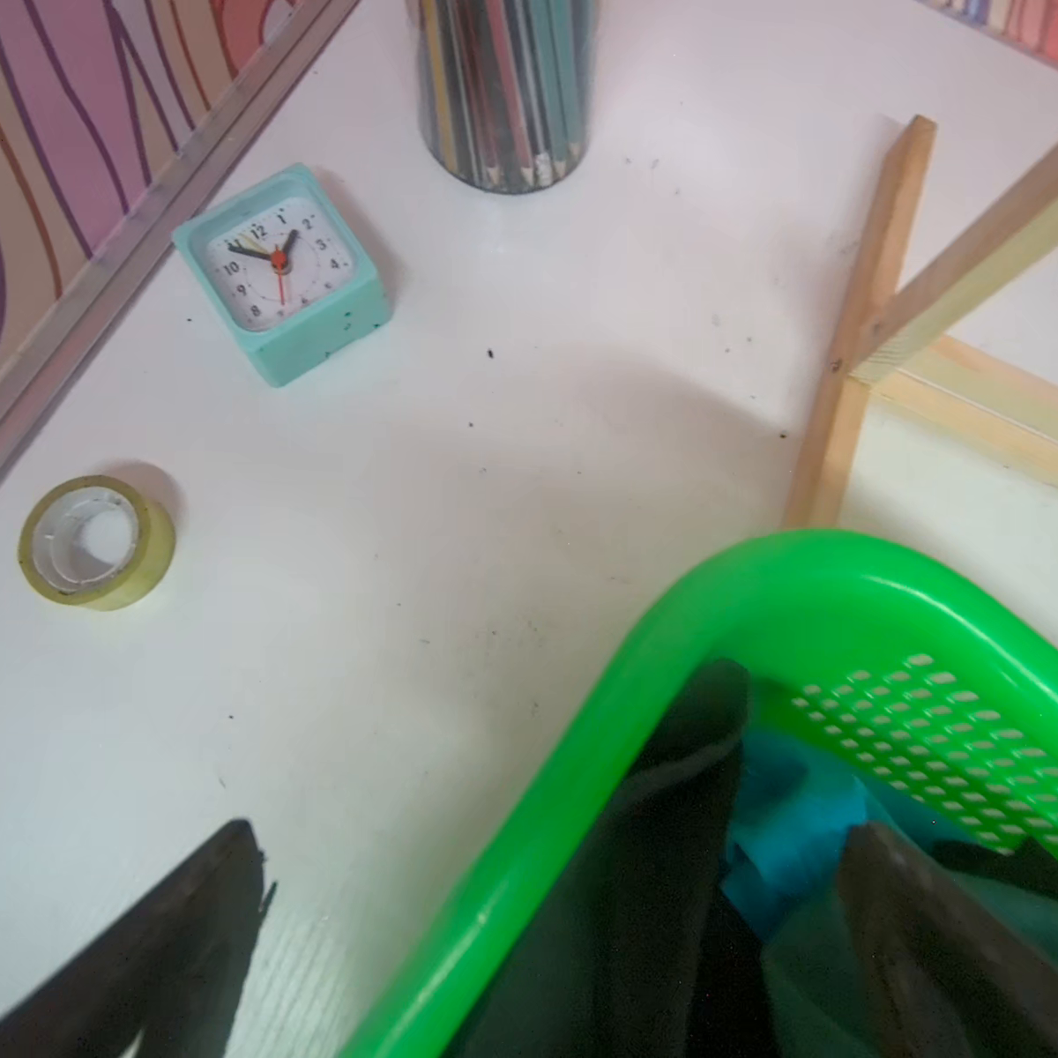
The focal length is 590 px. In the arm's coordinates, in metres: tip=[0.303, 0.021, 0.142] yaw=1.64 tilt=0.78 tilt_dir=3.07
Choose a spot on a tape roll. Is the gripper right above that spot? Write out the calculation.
Tape roll: pixel (99, 540)
Where the gripper would land: (524, 819)
Offset right in the picture ≈ -0.151 m
Offset up in the picture ≈ 0.081 m
Picture right, in the arm's axes = (cos(yaw), sin(yaw)) = (cos(1.64), sin(1.64)) = (-0.069, 0.998)
Picture up, in the arm's axes = (-sin(yaw), cos(yaw)) = (-0.998, -0.069)
Move = offset right · picture right + offset up · picture up = -0.151 · (-0.069, 0.998) + 0.081 · (-0.998, -0.069) = (-0.070, -0.156) m
Target = tip + move = (0.303, 0.021) + (-0.070, -0.156) = (0.233, -0.135) m
Length of the move = √((-0.070)² + (-0.156)²) = 0.171 m
Lined up (within 0.02 m)? 0.171 ≥ 0.02, so no
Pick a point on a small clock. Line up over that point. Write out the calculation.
Small clock: pixel (284, 275)
Where the gripper would land: (524, 819)
Offset right in the picture ≈ -0.088 m
Offset up in the picture ≈ 0.176 m
Picture right, in the arm's axes = (cos(yaw), sin(yaw)) = (cos(1.64), sin(1.64)) = (-0.069, 0.998)
Picture up, in the arm's axes = (-sin(yaw), cos(yaw)) = (-0.998, -0.069)
Move = offset right · picture right + offset up · picture up = -0.088 · (-0.069, 0.998) + 0.176 · (-0.998, -0.069) = (-0.170, -0.100) m
Target = tip + move = (0.303, 0.021) + (-0.170, -0.100) = (0.133, -0.079) m
Length of the move = √((-0.170)² + (-0.100)²) = 0.197 m
Lined up before the move (within 0.02 m)? 0.197 ≥ 0.02, so no
